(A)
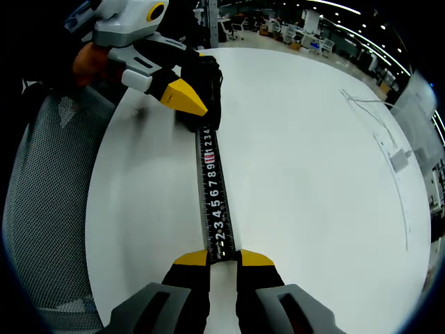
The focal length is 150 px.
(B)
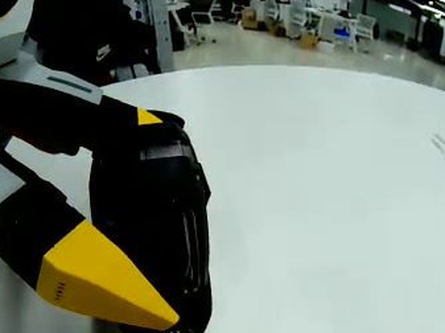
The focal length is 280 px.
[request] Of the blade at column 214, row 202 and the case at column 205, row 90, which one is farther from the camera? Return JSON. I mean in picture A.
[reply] {"result": "case"}
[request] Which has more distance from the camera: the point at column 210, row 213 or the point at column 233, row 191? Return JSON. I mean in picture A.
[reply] {"result": "point at column 233, row 191"}
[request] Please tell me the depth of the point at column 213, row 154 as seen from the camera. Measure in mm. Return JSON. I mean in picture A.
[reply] {"result_mm": 153}
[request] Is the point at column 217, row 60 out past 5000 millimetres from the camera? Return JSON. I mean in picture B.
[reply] {"result": false}
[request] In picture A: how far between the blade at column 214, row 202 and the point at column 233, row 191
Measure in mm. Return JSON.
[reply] {"result_mm": 25}
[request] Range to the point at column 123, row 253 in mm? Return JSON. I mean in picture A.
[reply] {"result_mm": 113}
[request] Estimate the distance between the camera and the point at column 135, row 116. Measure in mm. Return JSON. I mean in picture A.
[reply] {"result_mm": 206}
